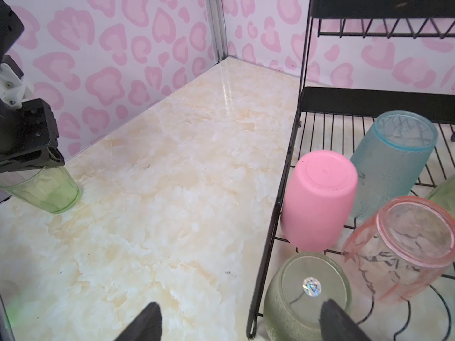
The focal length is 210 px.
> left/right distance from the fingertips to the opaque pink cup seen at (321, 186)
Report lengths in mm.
right: 78 millimetres
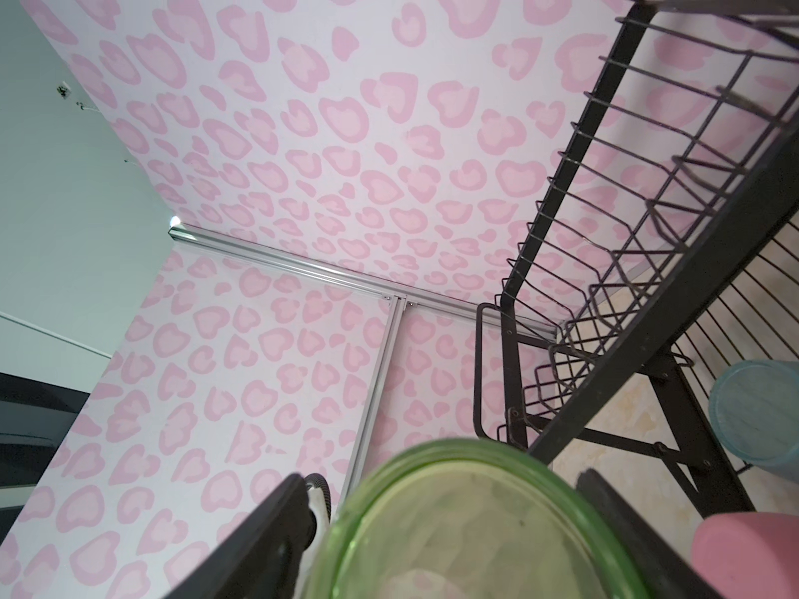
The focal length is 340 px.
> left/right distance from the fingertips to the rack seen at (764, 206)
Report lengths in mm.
right: 113 millimetres
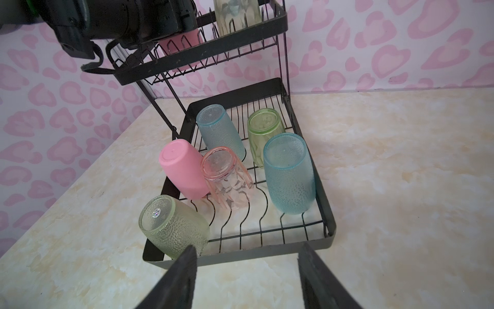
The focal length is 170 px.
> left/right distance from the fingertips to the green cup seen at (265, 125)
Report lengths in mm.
right: 33 millimetres
